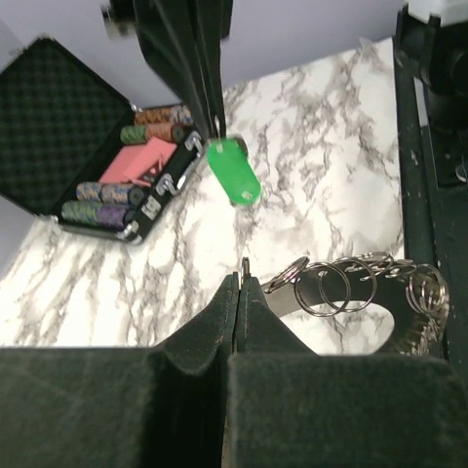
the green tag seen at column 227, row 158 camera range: 22.9 cm
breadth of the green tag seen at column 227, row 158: 2.1 cm
